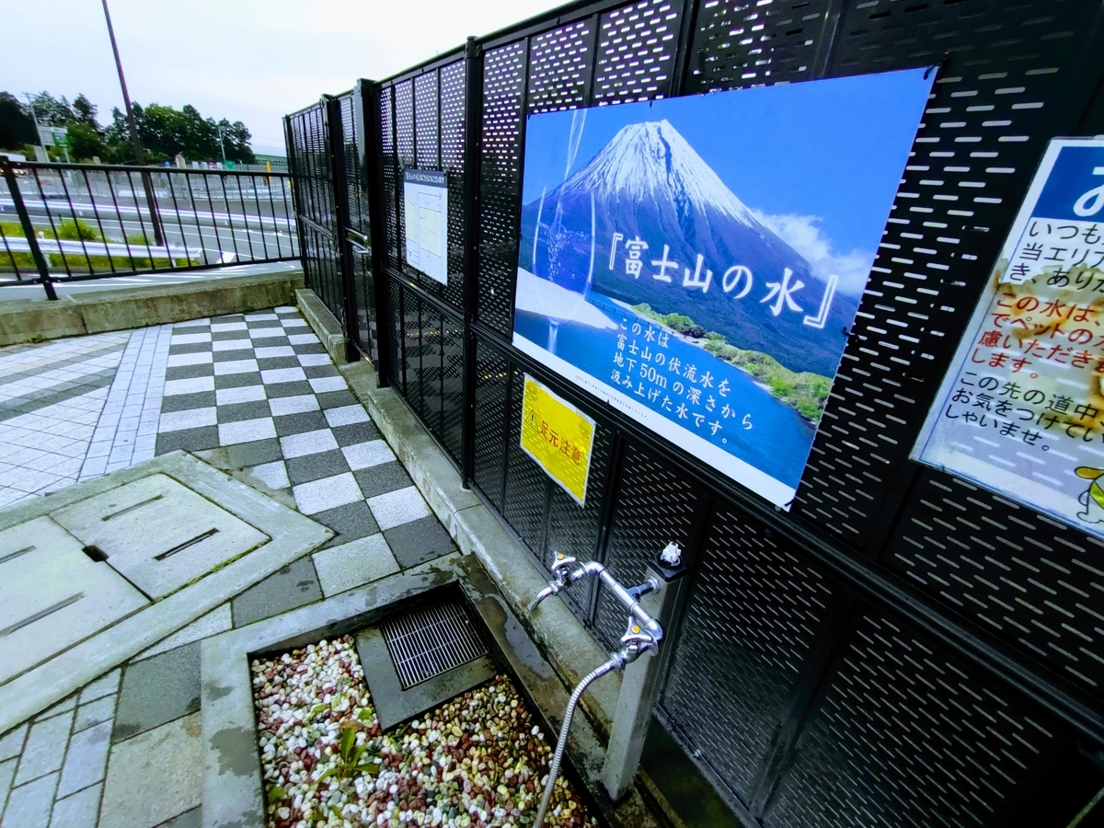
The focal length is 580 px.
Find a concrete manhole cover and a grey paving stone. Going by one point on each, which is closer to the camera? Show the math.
Concrete manhole cover: at (158, 532), depth ~ 158.2 cm
Grey paving stone: at (158, 691), depth ~ 119.8 cm
Comparison: 119.8 < 158.2
Answer: grey paving stone
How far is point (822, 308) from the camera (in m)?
0.718
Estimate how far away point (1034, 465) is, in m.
0.601
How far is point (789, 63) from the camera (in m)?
0.724
